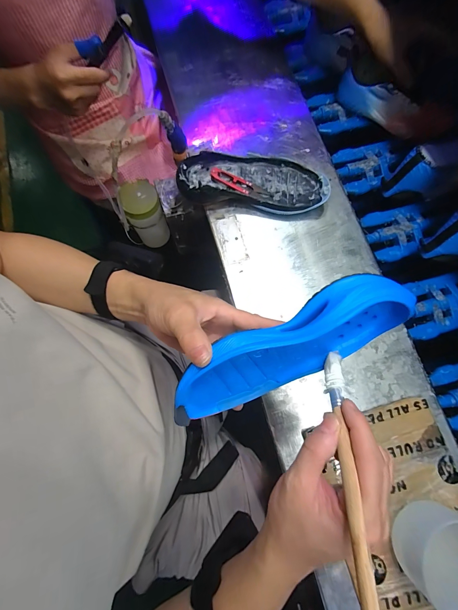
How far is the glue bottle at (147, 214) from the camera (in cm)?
59.2
